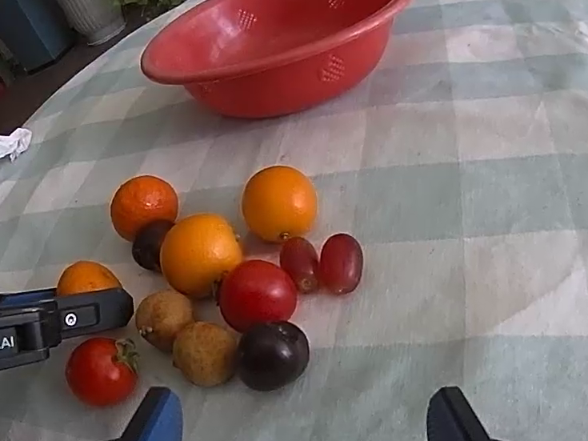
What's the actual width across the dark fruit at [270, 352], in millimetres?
27mm

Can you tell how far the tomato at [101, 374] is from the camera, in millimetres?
198mm

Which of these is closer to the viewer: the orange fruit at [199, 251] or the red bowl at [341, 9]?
The orange fruit

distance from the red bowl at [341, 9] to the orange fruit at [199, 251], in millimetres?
262mm

